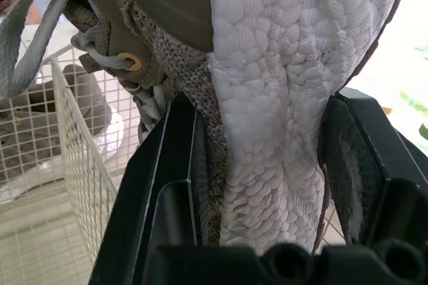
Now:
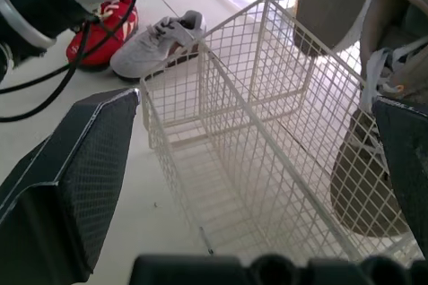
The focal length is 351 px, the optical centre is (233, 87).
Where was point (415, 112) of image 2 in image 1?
on the gripper
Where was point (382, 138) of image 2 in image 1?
on the gripper
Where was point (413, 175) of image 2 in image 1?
on the gripper
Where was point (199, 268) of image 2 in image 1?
on the gripper
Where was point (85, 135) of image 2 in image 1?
on the gripper
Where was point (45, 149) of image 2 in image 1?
on the gripper
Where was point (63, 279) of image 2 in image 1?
on the gripper
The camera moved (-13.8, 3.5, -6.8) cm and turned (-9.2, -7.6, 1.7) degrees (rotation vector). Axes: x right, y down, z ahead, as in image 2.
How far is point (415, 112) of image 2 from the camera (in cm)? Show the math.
Same point in image 1: it moves with the camera, so can't triangulate
Depth by eye ≈ 7.9 cm
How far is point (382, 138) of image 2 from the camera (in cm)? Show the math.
Same point in image 1: it moves with the camera, so can't triangulate
Depth by eye ≈ 9.6 cm
